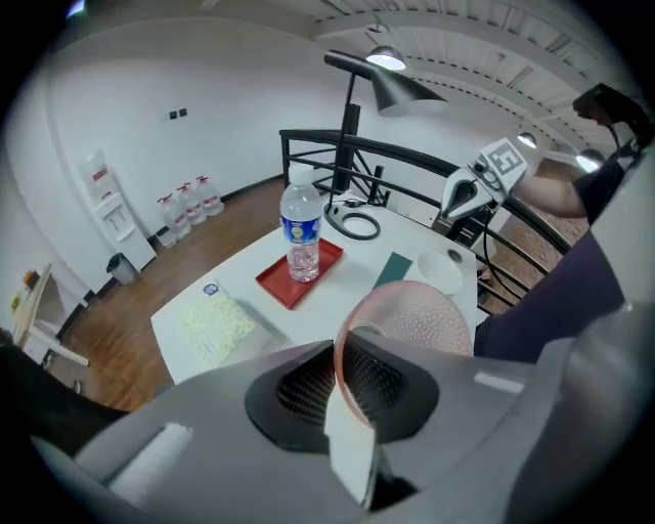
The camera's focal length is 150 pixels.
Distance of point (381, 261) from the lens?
Around 15.9 in.
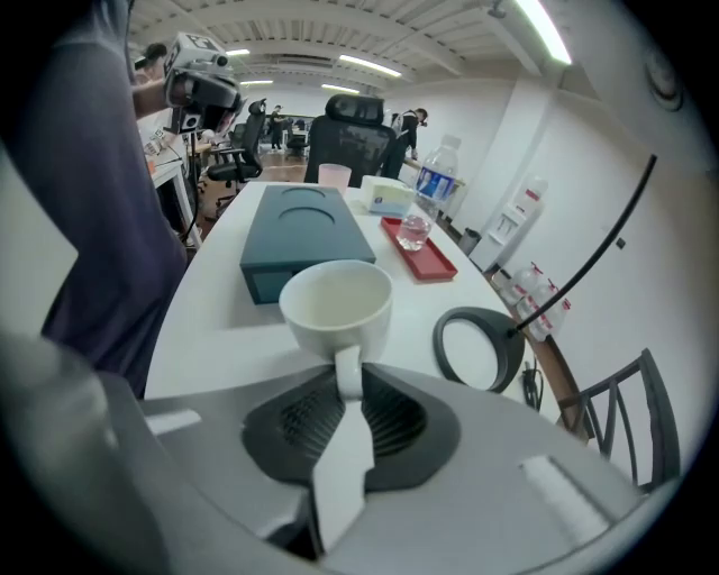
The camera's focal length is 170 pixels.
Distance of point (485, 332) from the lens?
Around 9.6 in.
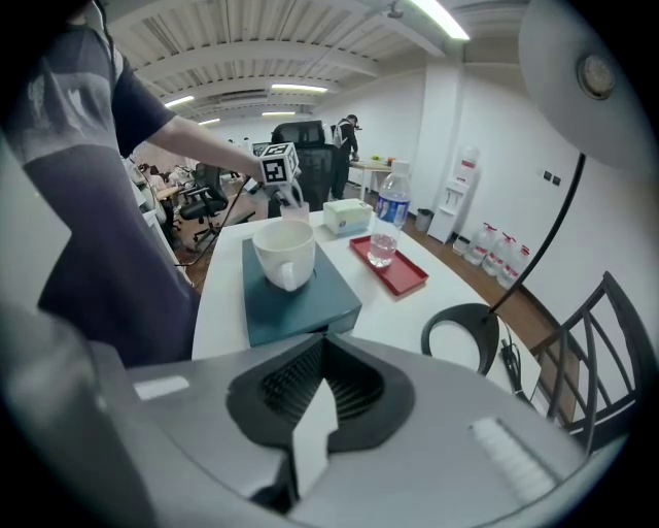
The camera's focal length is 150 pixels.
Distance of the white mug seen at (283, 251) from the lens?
Around 6.5 in.
